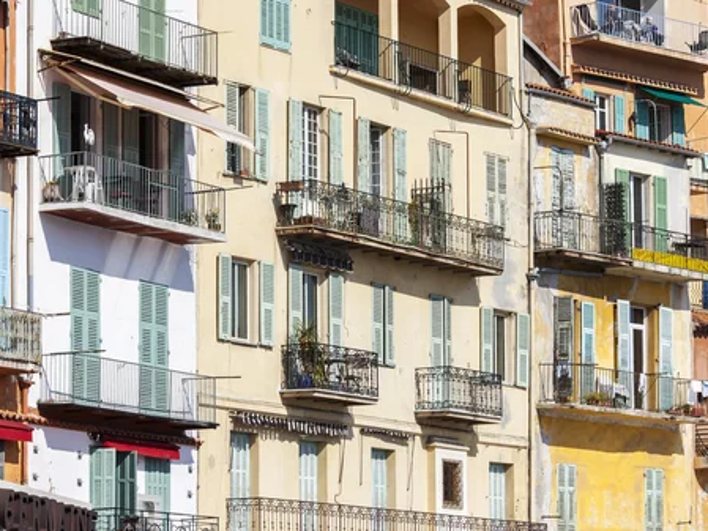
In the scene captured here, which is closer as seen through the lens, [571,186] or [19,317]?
[19,317]

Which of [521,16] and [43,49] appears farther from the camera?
[521,16]

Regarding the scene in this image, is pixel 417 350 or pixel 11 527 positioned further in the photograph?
pixel 417 350

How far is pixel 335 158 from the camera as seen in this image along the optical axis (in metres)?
58.6

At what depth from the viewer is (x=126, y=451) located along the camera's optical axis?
5195 cm

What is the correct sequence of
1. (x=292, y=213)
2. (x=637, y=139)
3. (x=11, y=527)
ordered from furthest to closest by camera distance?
(x=637, y=139) > (x=292, y=213) > (x=11, y=527)

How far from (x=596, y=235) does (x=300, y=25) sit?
425 inches

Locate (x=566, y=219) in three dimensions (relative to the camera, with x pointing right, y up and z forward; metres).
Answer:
(4.75, 1.02, 65.15)

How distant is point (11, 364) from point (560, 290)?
19665 mm

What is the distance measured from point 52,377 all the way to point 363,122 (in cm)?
1186

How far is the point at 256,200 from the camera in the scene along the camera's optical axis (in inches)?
2215

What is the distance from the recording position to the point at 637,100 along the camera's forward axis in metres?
70.3

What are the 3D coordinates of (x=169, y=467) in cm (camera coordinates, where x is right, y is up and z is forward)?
(-336, -367, 5325)

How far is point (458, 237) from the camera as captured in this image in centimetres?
6154

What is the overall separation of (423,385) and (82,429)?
1149cm

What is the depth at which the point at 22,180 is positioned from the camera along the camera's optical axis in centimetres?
5009

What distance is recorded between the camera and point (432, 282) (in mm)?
61425

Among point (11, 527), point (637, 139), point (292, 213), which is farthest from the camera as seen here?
point (637, 139)

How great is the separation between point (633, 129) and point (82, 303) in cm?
2222

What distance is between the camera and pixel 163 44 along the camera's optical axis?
176 feet

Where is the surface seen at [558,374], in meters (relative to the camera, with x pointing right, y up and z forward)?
(4.53, -2.40, 64.52)

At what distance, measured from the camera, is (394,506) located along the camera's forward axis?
59.7m

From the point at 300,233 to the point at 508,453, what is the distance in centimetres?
911
